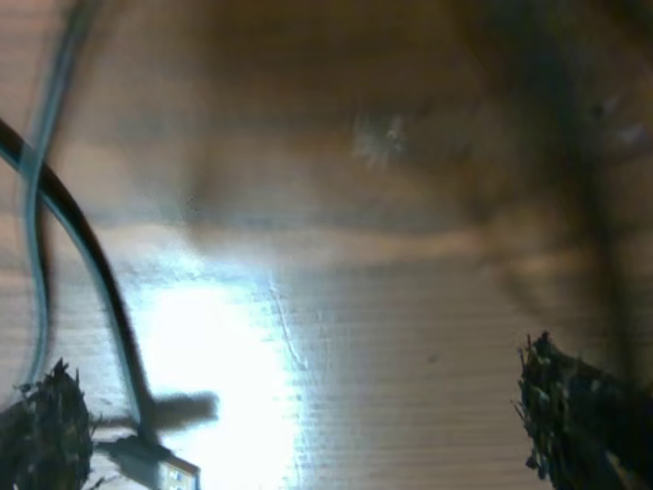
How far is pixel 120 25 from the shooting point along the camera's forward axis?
0.115 m

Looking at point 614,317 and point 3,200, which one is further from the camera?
point 614,317

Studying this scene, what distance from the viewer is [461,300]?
0.487ft

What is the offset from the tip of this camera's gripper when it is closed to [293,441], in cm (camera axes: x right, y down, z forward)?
(-0.4, 3.7, 6.6)

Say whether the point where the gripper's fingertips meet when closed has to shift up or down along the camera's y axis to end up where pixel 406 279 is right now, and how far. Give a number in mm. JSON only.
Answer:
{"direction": "up", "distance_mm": 23}

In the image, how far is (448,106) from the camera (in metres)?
0.128

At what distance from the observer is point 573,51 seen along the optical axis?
126 millimetres

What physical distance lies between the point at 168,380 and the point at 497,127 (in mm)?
133

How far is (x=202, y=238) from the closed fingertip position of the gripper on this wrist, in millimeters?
62

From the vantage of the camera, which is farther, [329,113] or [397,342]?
[397,342]

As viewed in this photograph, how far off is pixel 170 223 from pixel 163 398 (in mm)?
64

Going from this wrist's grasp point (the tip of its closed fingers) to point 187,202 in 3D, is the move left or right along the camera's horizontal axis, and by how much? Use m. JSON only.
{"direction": "left", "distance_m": 0.034}

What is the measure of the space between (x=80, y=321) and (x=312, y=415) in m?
0.086

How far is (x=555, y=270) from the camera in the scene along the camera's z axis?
0.146 meters

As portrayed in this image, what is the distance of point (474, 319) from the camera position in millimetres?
151

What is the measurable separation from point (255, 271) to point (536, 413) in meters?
0.085

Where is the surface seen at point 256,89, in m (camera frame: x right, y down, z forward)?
(-0.020, -0.044, 0.123)

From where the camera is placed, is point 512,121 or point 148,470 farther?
point 148,470

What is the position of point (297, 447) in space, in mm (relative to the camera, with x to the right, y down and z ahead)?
(-11, 74, 161)

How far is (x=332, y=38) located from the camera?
12.0cm

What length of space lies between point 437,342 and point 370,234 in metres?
0.045

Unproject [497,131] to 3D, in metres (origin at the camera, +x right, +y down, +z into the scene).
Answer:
(0.049, -0.033, 0.131)

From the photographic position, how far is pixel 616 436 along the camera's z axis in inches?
2.63

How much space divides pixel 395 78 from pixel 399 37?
1.1 cm

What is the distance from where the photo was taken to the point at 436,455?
16.8cm
